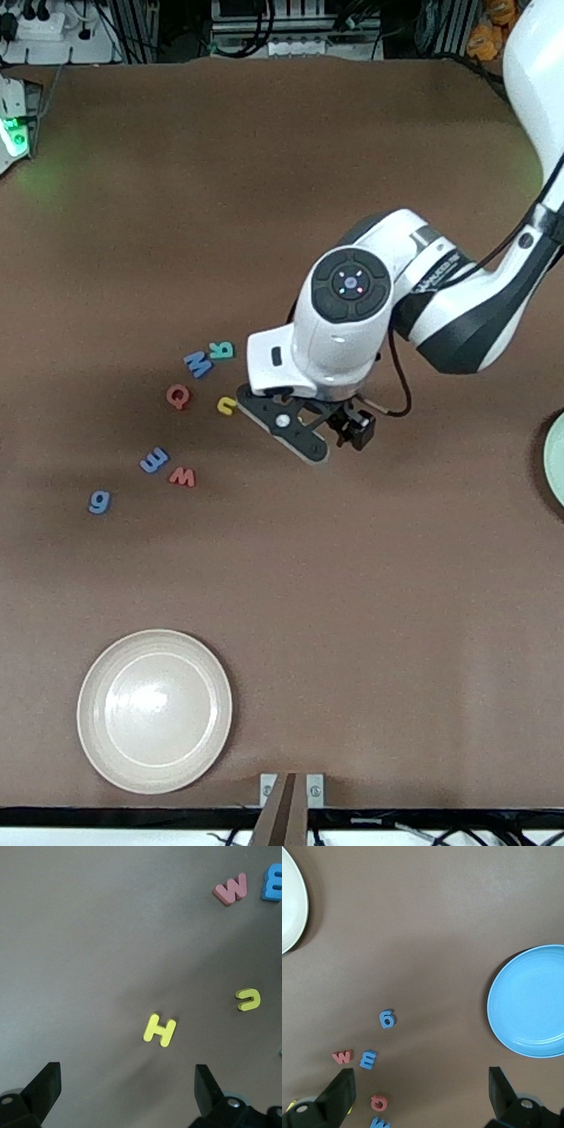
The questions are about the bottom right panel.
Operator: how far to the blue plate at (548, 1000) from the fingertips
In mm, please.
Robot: roughly 307 mm
